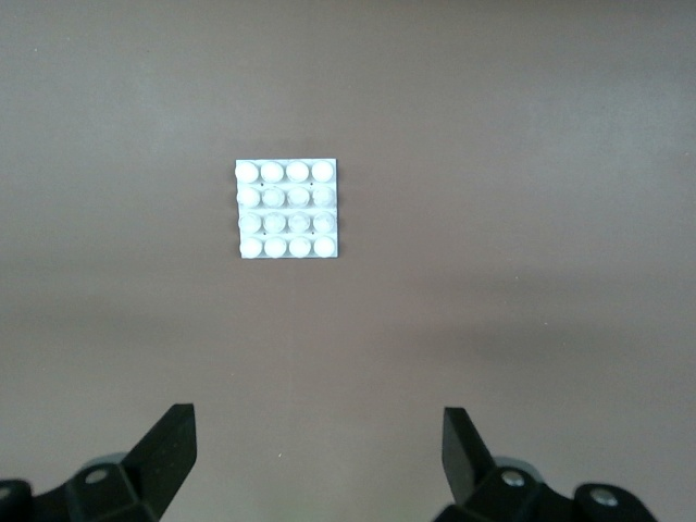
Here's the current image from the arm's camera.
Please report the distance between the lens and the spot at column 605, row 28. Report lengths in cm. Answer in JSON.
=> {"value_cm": 50.5}
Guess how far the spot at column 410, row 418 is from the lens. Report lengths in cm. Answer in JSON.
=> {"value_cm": 60.7}
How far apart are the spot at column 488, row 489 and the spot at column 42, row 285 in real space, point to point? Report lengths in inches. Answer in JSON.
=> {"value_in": 25.7}
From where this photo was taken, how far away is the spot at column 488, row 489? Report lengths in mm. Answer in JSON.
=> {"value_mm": 100}
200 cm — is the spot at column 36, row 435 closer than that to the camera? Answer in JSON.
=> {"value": true}
